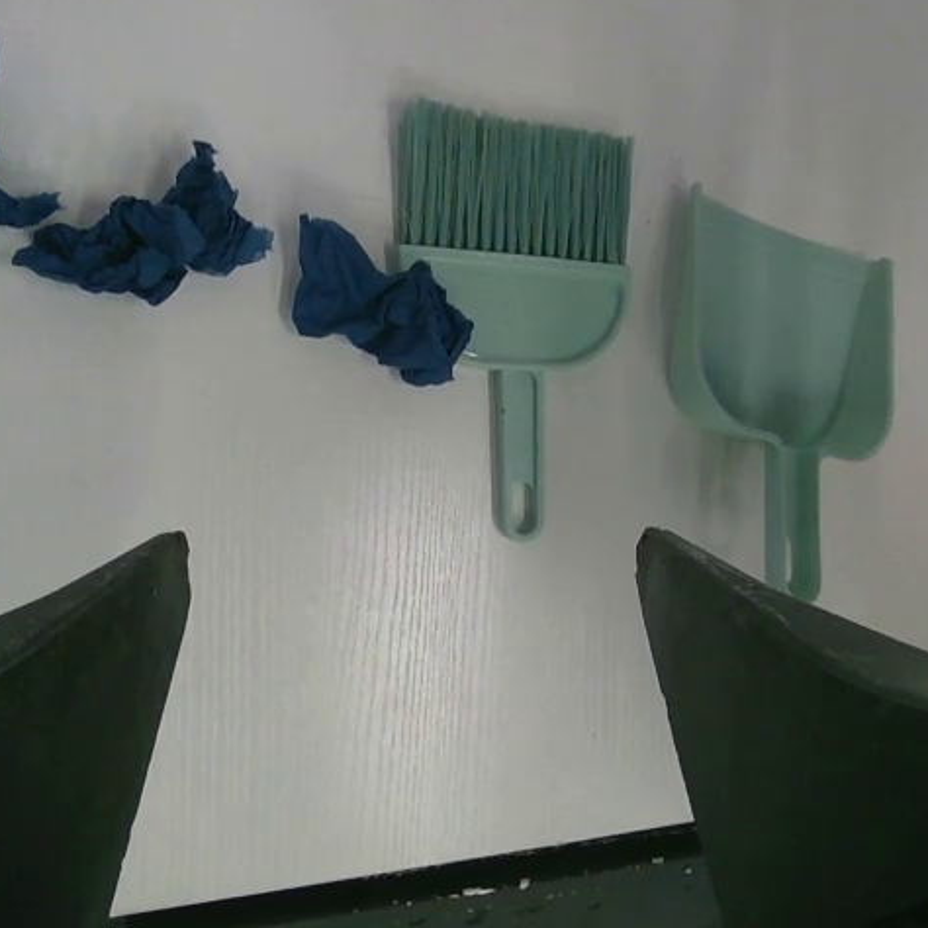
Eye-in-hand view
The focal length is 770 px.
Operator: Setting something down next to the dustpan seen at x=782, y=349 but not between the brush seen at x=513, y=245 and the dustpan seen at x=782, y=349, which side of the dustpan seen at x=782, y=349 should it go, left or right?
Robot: right
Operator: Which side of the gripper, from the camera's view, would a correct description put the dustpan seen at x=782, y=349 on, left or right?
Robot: right
